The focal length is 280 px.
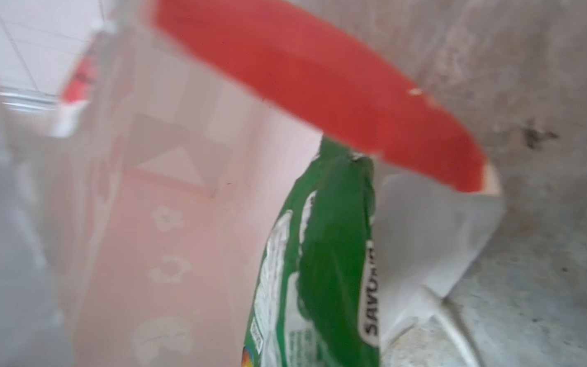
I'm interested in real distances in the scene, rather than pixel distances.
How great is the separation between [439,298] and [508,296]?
29 millimetres

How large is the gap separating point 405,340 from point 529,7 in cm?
14.5

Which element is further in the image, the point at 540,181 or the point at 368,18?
the point at 368,18

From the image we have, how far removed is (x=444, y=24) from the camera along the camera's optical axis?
14.1cm

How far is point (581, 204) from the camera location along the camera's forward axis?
0.306 ft

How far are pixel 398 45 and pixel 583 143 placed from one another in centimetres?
9.9

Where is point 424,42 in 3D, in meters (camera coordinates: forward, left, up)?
(0.150, -0.067, 0.067)

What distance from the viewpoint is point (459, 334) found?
12.1 cm

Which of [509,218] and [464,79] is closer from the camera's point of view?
[509,218]

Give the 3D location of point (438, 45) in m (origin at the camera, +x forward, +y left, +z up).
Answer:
(0.143, -0.070, 0.063)

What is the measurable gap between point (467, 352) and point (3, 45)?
0.678m

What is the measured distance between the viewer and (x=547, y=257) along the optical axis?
3.89 inches

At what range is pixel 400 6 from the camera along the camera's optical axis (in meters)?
0.166

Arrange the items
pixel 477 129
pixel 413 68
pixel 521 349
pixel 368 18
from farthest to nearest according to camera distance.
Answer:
pixel 368 18
pixel 413 68
pixel 477 129
pixel 521 349

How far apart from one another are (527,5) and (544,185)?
0.064 meters

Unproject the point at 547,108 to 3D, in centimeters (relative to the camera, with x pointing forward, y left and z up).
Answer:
(10.4, -8.9, 2.4)

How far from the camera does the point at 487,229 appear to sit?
116 millimetres

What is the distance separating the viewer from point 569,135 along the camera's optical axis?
0.321ft

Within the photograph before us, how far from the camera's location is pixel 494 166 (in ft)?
0.381

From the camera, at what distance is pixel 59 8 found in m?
0.386

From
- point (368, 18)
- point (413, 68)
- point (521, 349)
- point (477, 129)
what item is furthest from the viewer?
point (368, 18)
